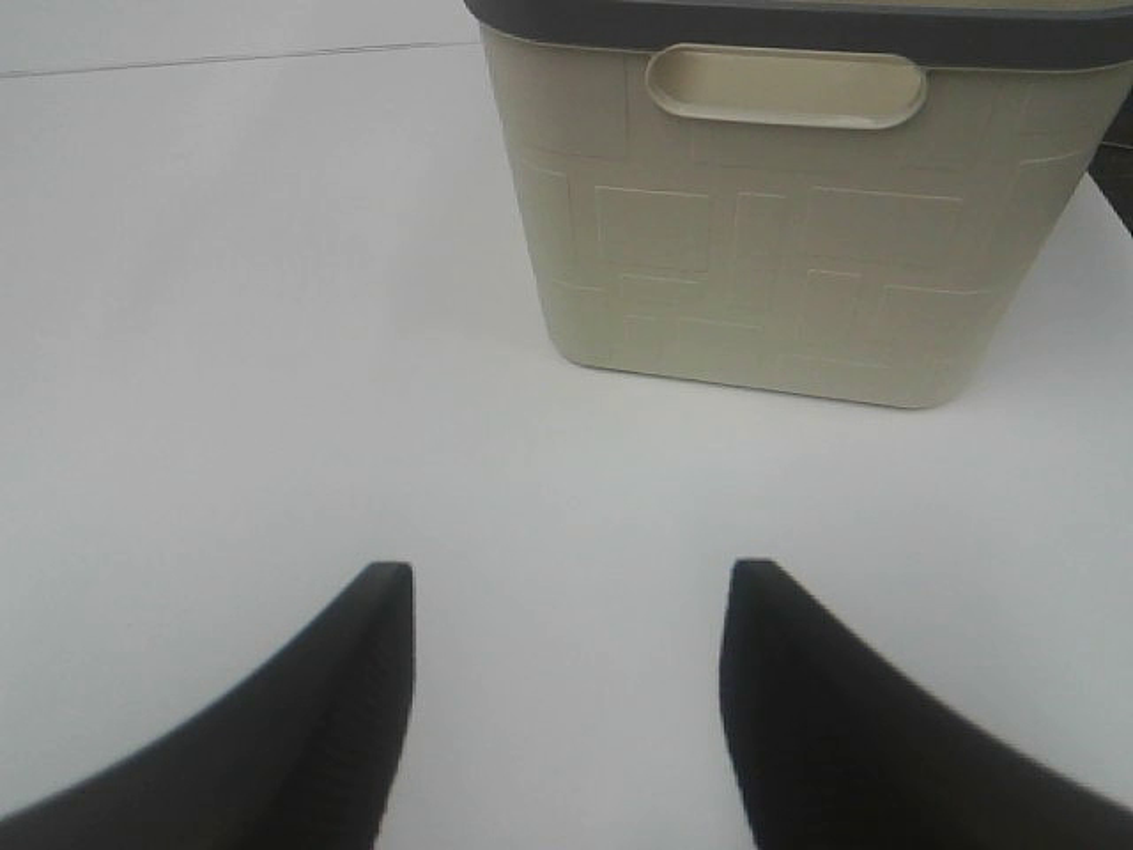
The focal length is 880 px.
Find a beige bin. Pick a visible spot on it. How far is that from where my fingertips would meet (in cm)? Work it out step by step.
Where the fingertips would meet: pixel (568, 624), depth ≈ 12.0 cm
Beige bin: pixel (762, 266), depth ≈ 38.2 cm
Forward = object depth − fingertip depth = 38.2 − 12.0 = 26.2 cm
Right of the fingertips ≈ 8.4 cm
Down from the fingertips ≈ -8.6 cm
Straight-line distance = √(forward² + right² + down²) = √(26.2² + 8.4² + (-8.6)²) = 28.8 cm
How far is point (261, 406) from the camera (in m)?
0.477
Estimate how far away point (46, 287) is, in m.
0.554
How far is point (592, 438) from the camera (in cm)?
45.0
